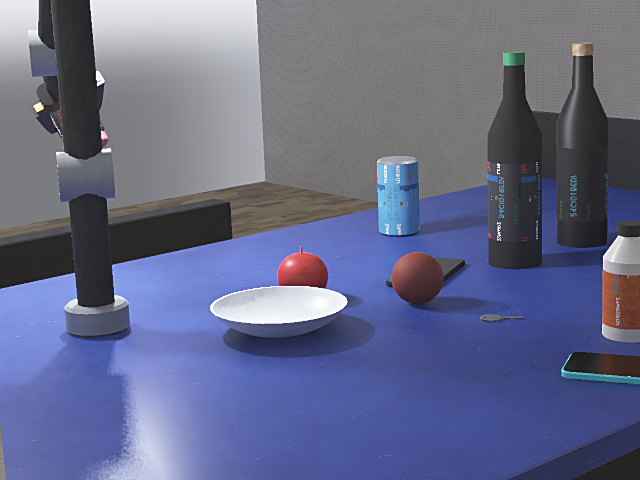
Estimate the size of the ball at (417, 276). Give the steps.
Real size ~ 6.5 cm
Edge pixels: (417, 252), (417, 303)
Size in the image = 303 - 252 = 51 px
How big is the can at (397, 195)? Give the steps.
Real size ~ 12.7 cm
Edge pixels: (397, 156), (399, 236)
Size in the image = sqrt((399 - 397)**2 + (236 - 156)**2) = 80 px
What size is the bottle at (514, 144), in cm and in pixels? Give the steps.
Real size ~ 30.2 cm
Edge pixels: (514, 51), (514, 268)
Size in the image = 268 - 51 = 217 px
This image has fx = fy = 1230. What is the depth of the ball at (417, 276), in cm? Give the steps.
Distance = focal length * real size / size in the image = 1230 * 6.5 / 51 = 156.8 cm
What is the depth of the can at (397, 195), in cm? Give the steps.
Distance = focal length * real size / size in the image = 1230 * 12.7 / 80 = 195.3 cm
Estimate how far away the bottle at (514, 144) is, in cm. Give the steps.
Distance = focal length * real size / size in the image = 1230 * 30.2 / 217 = 171.2 cm
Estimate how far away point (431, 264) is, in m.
1.55
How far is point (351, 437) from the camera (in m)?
1.15
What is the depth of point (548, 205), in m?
2.16
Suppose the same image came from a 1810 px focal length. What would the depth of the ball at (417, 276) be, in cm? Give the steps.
Distance = focal length * real size / size in the image = 1810 * 6.5 / 51 = 230.7 cm
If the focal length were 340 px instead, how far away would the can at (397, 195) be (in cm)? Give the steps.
Distance = focal length * real size / size in the image = 340 * 12.7 / 80 = 54.0 cm
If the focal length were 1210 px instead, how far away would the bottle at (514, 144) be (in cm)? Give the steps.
Distance = focal length * real size / size in the image = 1210 * 30.2 / 217 = 168.4 cm
